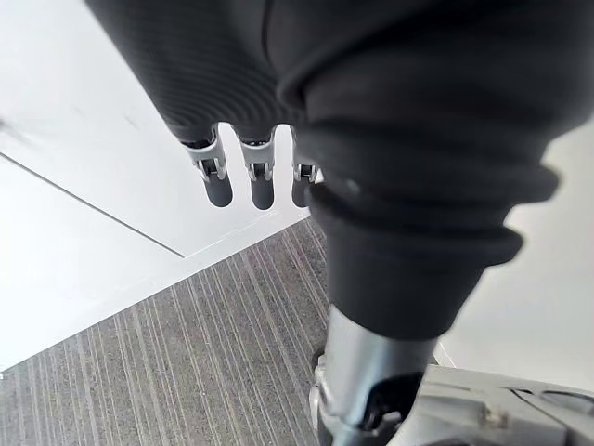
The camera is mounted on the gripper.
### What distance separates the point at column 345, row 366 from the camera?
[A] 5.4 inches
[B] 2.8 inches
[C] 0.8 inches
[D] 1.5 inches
B

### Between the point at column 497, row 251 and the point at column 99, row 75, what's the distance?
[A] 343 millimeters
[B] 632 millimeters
A

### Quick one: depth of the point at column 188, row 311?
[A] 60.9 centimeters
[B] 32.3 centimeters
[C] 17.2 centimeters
A

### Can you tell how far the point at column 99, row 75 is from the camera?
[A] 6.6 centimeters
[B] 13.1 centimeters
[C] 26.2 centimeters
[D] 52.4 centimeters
C

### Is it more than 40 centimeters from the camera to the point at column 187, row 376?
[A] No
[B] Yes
B

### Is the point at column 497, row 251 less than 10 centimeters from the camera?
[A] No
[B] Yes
B

